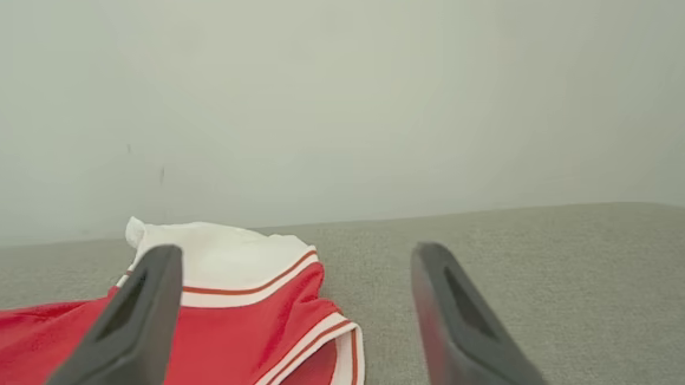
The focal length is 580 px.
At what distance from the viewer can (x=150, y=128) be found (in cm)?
65.8

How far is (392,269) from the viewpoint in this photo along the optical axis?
42.5cm

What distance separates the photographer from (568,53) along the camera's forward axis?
0.611 metres

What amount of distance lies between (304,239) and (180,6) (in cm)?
29.1

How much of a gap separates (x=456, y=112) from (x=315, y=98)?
15.3 cm

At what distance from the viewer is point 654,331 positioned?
349mm

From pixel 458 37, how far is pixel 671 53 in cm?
21.7

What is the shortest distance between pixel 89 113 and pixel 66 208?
0.430 feet

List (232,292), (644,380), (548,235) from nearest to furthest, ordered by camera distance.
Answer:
(644,380)
(232,292)
(548,235)

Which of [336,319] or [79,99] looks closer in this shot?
[336,319]

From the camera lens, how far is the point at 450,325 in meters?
0.089

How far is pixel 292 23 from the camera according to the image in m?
0.606

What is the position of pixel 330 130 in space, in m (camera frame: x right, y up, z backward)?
(-0.014, 0.069, -0.653)

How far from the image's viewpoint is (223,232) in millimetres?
441

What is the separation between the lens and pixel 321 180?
0.677 metres

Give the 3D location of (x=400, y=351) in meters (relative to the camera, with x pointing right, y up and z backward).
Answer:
(0.034, -0.092, -0.340)

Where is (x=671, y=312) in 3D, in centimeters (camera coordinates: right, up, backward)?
(20.2, -7.4, -36.6)

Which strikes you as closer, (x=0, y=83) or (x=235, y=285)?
(x=235, y=285)

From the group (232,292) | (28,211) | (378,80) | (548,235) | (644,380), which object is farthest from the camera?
(28,211)

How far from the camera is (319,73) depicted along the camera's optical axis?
0.627m

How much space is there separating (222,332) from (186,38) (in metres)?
0.373

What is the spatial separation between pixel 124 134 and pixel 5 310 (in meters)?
0.291

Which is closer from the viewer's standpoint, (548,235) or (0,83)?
(548,235)
